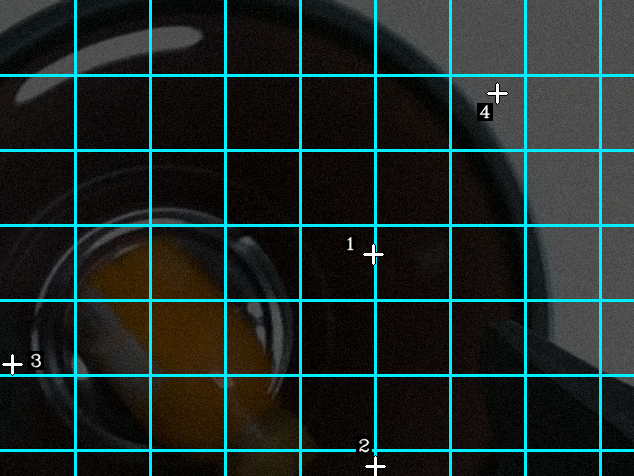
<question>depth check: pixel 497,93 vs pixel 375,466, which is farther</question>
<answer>It would be pixel 497,93.</answer>
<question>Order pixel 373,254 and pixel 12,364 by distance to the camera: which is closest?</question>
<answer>Pretty sure it's pixel 12,364.</answer>
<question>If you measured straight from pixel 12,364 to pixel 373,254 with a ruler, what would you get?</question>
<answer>~16.8 centimeters</answer>
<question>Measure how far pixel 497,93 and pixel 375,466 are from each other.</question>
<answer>Just about 32.9 centimeters.</answer>
